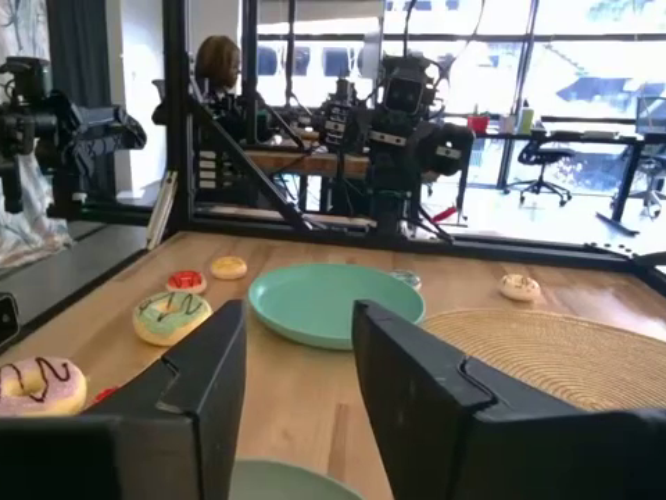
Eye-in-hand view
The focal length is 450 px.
Q: If a tool sits on the left side of the green donut at pixel (171, 318) in the camera's view and pushes it sideways, will the green donut at pixel (171, 318) move away from the gripper?
A: no
Q: If the arm carries something sideways from the white-pink donut at pixel (28, 386) to the green donut at pixel (171, 318), which direction does it move across the picture, left or right?
A: right
Q: Is the white-pink donut at pixel (28, 386) lost if only the left half of the frame is kept?
A: no
